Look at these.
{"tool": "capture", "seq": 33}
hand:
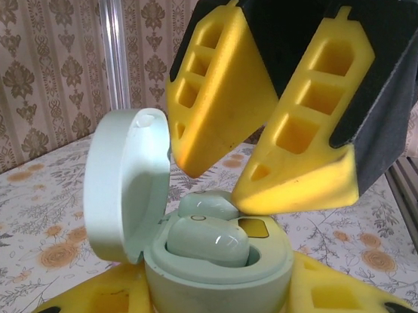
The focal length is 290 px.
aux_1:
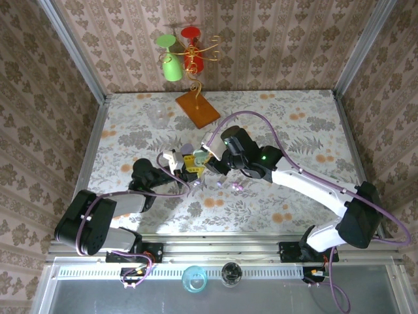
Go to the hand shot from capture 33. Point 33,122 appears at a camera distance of 63.6 cm.
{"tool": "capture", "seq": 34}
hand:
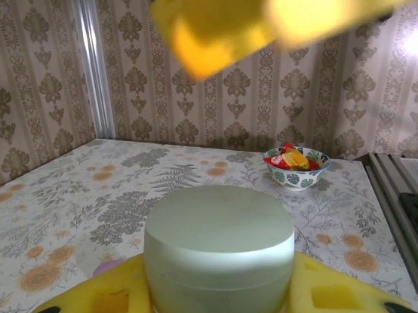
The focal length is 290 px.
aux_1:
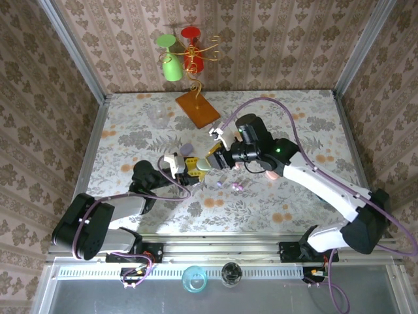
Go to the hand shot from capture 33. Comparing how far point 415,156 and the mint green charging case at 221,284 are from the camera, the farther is point 415,156.
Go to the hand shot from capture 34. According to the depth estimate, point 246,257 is 6.0 cm from the camera.
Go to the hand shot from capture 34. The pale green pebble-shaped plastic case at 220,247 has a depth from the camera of 6.1 cm.
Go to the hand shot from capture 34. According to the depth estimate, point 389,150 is 68.4 cm from the camera.
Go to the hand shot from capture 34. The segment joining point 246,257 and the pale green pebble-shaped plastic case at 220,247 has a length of 0.6 cm.
